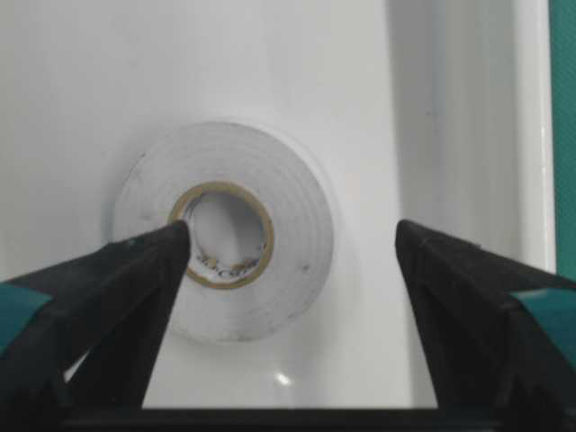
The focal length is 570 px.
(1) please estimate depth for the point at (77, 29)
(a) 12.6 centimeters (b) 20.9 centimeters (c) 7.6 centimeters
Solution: (b) 20.9 centimeters
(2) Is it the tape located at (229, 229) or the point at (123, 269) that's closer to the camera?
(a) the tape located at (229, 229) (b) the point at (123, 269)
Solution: (b) the point at (123, 269)
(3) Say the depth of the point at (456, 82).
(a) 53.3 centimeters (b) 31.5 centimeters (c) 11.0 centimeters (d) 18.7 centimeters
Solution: (d) 18.7 centimeters
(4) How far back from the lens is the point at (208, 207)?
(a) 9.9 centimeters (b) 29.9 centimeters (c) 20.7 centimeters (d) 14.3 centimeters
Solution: (c) 20.7 centimeters
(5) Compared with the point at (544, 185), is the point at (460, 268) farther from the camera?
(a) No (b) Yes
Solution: (a) No
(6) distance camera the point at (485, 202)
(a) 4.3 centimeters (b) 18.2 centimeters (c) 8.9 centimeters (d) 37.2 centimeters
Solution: (b) 18.2 centimeters
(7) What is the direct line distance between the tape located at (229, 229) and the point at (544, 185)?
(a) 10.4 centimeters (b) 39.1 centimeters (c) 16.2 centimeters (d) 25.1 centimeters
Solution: (a) 10.4 centimeters
